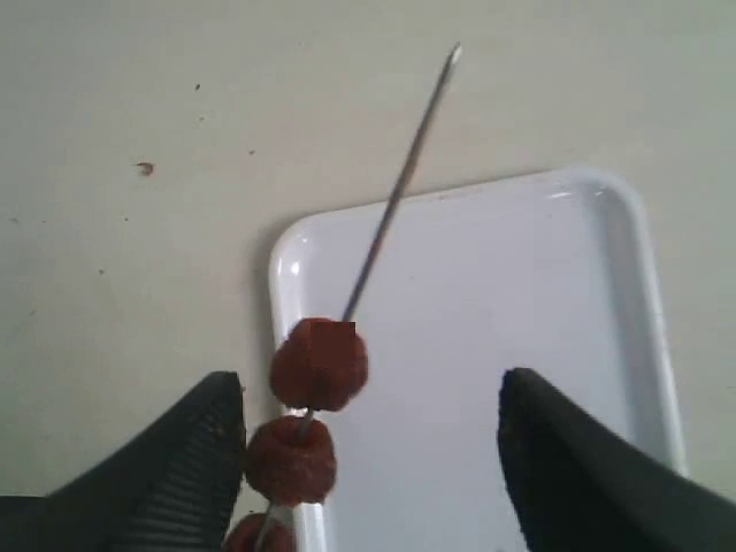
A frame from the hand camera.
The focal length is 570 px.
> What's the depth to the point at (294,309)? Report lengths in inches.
12.5 inches
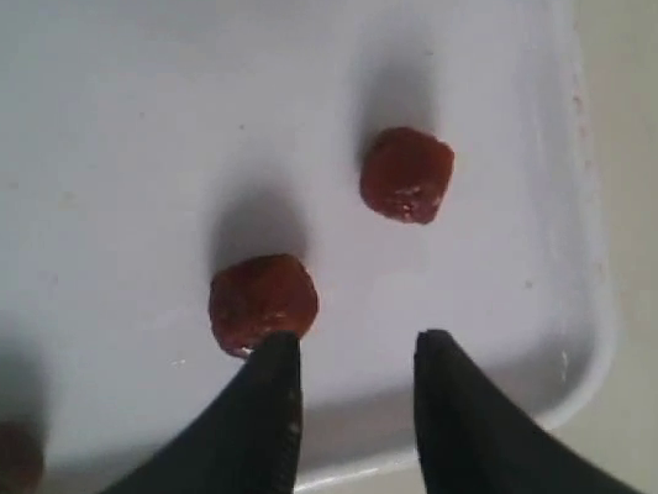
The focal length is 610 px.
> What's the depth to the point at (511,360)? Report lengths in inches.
7.4 inches
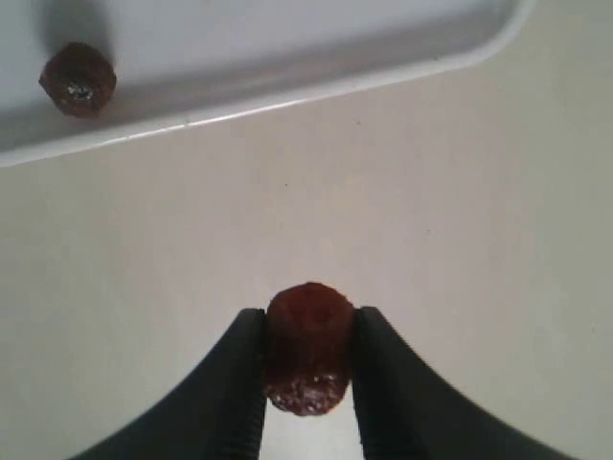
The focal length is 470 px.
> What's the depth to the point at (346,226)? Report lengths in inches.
9.1 inches
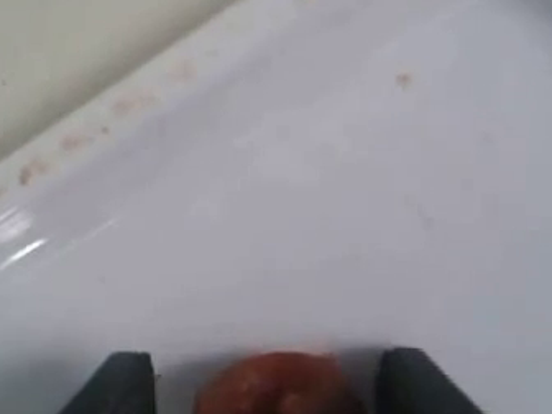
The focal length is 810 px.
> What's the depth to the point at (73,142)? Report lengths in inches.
4.8 inches
